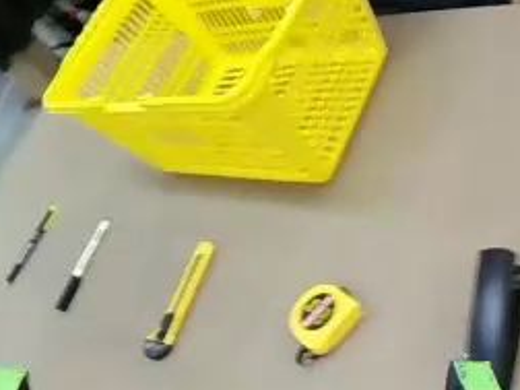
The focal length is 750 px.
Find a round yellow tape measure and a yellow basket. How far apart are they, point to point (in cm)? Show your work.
Round yellow tape measure: pixel (322, 316), depth: about 66.5 cm
Yellow basket: pixel (236, 21), depth: about 97.1 cm
Difference across the image: about 32.8 cm
Depth difference = 97.1 - 66.5 = 30.6 cm
Distance = sqrt(difference across the image^2 + depth difference^2) = sqrt(32.8^2 + 30.6^2) = 44.9 cm
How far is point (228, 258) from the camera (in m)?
0.814
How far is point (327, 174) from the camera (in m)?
0.771
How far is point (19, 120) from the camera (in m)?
3.504
